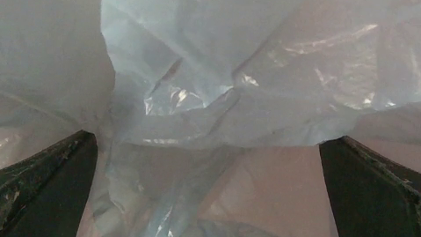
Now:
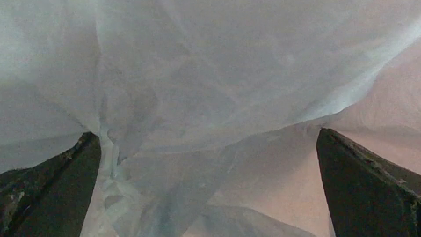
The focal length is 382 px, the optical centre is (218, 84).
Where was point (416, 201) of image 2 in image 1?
on the gripper
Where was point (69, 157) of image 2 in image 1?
on the gripper
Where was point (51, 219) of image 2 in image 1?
on the gripper
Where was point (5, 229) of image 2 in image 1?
on the gripper
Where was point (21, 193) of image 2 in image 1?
on the gripper
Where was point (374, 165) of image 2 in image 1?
on the gripper
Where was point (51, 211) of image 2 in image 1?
on the gripper
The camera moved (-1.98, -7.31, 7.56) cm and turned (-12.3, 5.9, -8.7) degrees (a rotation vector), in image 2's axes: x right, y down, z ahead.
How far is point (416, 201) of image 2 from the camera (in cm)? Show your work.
Same point in image 1: it moves with the camera, so can't triangulate
Depth ≈ 8.0 cm
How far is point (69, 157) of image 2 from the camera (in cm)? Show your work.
Same point in image 1: it moves with the camera, so can't triangulate
Depth ≈ 11.8 cm
